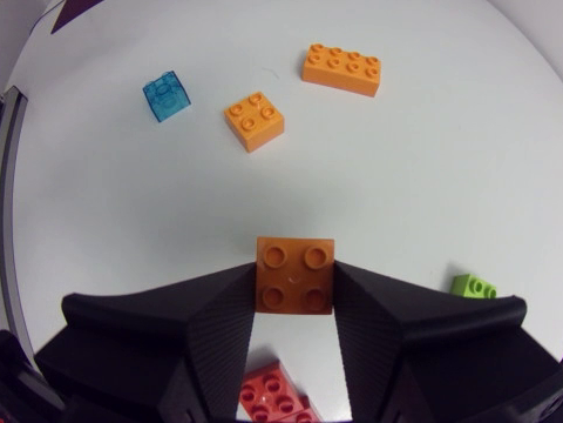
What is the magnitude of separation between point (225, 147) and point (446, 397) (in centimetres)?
19.1

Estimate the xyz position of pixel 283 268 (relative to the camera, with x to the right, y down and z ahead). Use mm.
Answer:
(1, 23, 106)

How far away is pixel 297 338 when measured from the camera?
15.3 cm

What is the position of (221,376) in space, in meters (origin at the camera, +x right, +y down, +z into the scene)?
(-0.017, 0.045, 0.062)

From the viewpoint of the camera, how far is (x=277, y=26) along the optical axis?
0.762ft

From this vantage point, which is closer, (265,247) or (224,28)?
(265,247)

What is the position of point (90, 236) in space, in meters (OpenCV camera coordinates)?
(-0.151, 0.022, 0.171)

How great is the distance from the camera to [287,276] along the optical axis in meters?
0.10

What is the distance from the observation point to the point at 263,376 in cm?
13.0

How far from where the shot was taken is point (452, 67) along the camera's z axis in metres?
0.22

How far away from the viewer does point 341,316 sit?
87 millimetres

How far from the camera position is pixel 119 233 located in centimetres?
17.2

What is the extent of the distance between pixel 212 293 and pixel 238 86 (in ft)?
0.63

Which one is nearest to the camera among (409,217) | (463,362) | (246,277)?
(463,362)

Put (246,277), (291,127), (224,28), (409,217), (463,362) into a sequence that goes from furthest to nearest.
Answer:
(224,28), (291,127), (409,217), (246,277), (463,362)

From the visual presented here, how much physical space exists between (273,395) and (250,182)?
0.450 feet

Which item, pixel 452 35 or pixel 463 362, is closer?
pixel 463 362

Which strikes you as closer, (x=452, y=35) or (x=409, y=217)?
(x=409, y=217)

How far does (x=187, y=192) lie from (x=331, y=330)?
134mm

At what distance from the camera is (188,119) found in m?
0.20

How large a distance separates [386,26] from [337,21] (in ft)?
0.20

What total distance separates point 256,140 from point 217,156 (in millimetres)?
32

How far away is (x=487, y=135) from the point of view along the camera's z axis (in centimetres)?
19.5
